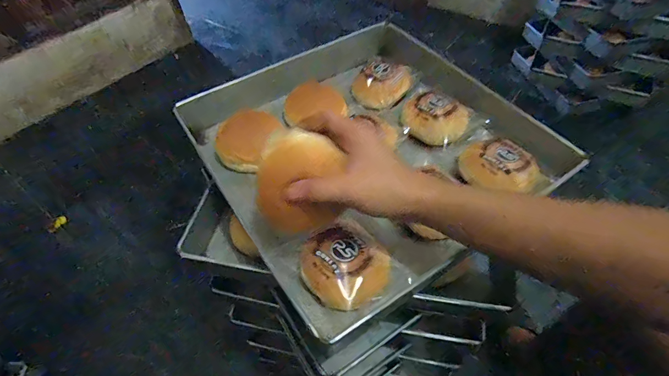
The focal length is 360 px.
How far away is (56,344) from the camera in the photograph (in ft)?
2.294

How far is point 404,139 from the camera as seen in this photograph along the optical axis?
533mm

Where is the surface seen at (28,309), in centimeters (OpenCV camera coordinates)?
(-58.8, 23.5, 69.9)

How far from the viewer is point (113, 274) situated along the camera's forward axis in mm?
779

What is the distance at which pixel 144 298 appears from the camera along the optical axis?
0.795m

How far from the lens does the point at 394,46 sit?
0.669 metres

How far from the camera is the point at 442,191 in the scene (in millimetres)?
326

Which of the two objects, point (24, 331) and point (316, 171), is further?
point (24, 331)

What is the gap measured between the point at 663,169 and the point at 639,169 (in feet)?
0.080

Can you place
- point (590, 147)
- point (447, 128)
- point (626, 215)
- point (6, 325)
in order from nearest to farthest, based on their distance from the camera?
1. point (626, 215)
2. point (590, 147)
3. point (447, 128)
4. point (6, 325)

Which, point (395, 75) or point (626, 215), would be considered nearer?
point (626, 215)

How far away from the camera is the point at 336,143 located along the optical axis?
36.3 cm

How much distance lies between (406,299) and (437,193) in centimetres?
14.2

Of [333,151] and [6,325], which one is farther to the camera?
[6,325]

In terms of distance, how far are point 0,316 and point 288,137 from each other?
0.736 m

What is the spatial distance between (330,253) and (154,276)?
1.975 feet

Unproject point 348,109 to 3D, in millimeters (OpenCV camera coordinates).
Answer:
(22, -123, 567)

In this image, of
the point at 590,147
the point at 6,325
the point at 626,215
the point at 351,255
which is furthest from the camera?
the point at 6,325

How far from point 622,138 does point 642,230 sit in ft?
0.513

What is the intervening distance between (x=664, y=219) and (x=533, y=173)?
0.198 meters

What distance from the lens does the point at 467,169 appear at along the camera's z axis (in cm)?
49.5

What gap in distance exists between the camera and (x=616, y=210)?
0.301 metres

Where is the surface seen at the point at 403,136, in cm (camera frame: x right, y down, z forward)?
(10.2, -7.6, 53.7)
